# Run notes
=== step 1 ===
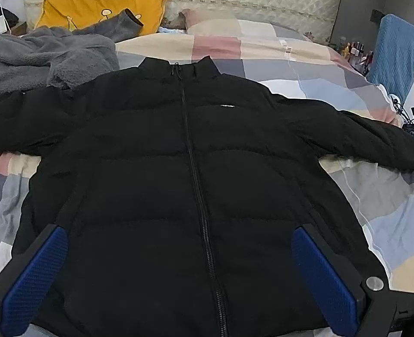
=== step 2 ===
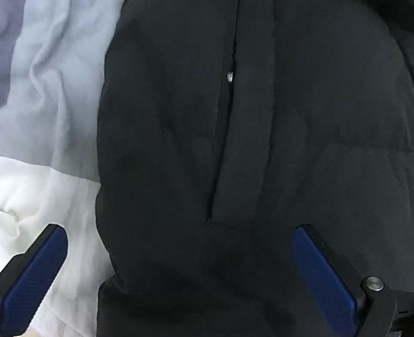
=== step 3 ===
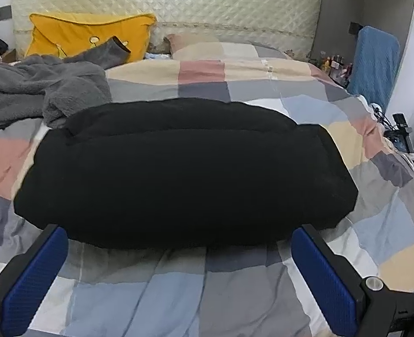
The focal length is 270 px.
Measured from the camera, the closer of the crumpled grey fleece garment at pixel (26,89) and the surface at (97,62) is the crumpled grey fleece garment at pixel (26,89).
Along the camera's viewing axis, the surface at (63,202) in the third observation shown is 310 millimetres out.
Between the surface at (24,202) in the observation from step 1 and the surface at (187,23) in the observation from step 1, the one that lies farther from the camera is the surface at (187,23) in the observation from step 1.
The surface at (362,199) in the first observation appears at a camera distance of 484 millimetres.
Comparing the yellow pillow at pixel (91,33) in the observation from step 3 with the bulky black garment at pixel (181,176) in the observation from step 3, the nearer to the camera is the bulky black garment.
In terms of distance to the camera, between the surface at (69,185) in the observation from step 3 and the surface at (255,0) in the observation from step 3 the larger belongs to the surface at (255,0) in the observation from step 3.
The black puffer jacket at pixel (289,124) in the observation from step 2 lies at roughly 142 millimetres from the camera.
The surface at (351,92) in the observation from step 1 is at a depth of 855 millimetres.
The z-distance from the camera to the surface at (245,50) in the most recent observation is 1162 millimetres.
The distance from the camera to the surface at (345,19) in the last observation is 1357 millimetres.
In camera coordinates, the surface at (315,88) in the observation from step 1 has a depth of 812 millimetres.
